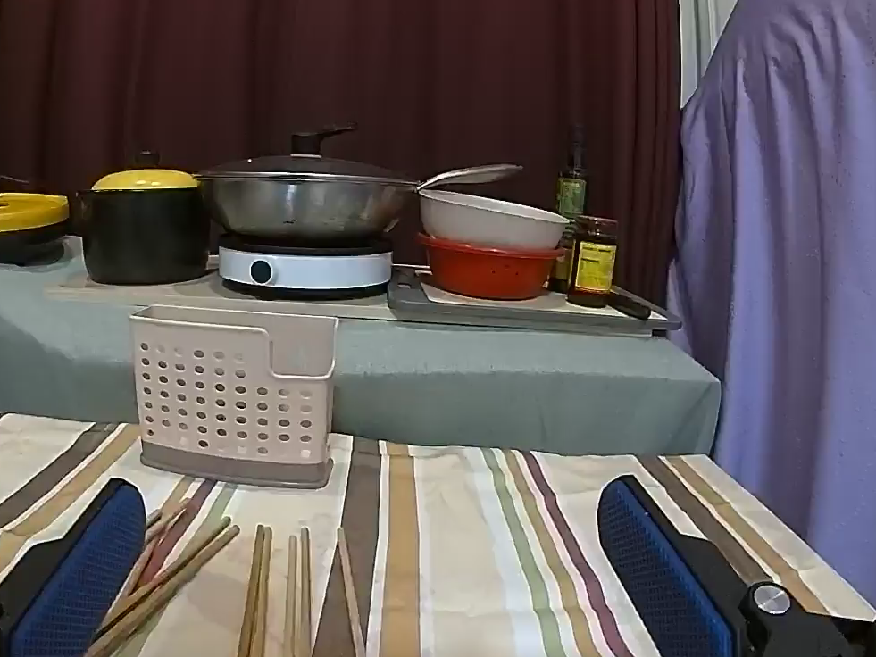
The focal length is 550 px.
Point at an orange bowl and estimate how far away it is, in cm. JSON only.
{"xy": [473, 271], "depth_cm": 73.6}
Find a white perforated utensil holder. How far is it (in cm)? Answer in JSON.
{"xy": [230, 387], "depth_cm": 46.2}
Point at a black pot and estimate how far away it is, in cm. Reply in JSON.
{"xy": [146, 235], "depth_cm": 75.7}
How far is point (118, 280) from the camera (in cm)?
77.0
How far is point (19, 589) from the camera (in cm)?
6.6
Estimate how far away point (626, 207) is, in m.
0.938
